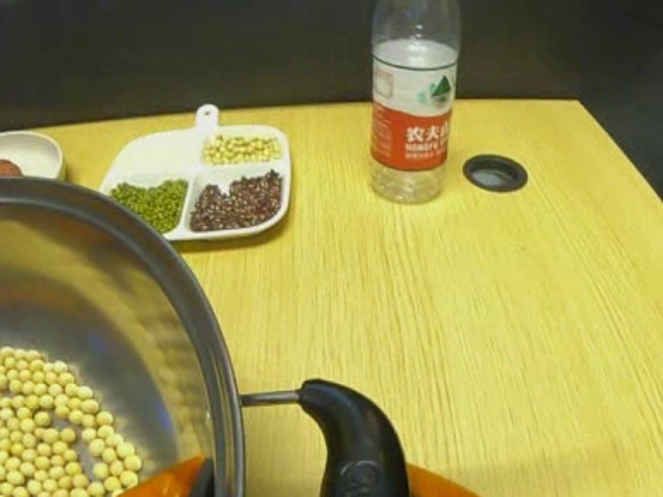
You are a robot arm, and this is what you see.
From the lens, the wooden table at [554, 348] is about 30 cm away.
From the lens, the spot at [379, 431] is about 12 cm away.
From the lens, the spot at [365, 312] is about 34 cm away.
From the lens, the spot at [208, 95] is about 55 cm away.
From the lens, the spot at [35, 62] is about 50 cm away.
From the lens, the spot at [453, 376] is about 30 cm away.
